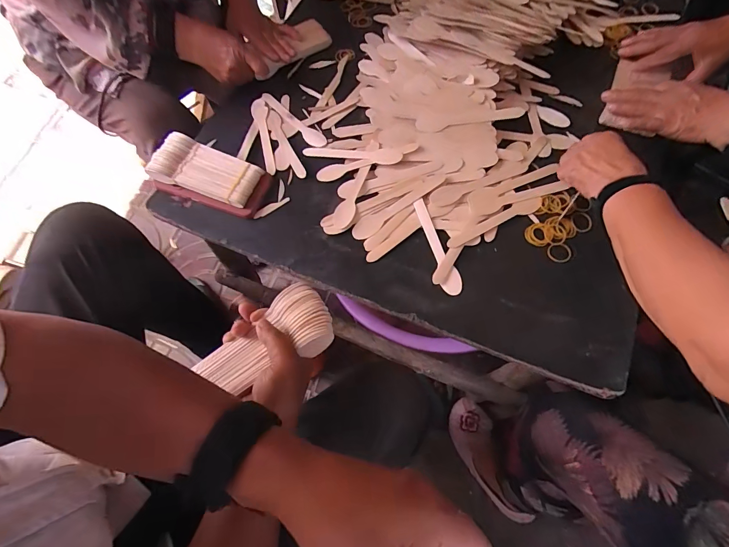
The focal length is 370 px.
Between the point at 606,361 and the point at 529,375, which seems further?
the point at 529,375

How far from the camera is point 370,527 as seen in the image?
196mm

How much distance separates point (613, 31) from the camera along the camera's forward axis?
708mm

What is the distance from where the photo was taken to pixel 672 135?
0.535 m

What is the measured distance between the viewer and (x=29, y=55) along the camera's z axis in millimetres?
781

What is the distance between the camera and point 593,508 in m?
0.385

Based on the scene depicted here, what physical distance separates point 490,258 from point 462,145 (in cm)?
18.5

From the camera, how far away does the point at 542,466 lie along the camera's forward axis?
430mm

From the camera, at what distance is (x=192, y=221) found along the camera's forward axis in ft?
1.857

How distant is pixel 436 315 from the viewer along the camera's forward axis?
1.529 ft

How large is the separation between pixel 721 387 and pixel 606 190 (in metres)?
0.225

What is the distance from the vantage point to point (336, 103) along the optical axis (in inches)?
24.95

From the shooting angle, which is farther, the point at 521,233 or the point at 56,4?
the point at 56,4

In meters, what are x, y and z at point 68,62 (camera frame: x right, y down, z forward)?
(-0.608, -0.432, 0.753)

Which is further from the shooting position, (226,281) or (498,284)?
(226,281)

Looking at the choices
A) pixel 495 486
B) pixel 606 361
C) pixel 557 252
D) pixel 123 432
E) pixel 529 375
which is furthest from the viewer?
pixel 495 486

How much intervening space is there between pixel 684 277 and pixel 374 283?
1.020 ft

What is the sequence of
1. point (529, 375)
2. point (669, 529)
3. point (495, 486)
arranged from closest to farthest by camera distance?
1. point (669, 529)
2. point (529, 375)
3. point (495, 486)

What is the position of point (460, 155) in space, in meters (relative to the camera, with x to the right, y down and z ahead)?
(0.145, -0.178, 0.552)

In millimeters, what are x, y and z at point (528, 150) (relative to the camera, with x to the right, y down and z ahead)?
(254, -190, 567)

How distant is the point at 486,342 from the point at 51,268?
0.580m

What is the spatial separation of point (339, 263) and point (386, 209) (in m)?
0.104

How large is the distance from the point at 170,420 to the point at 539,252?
1.539 feet
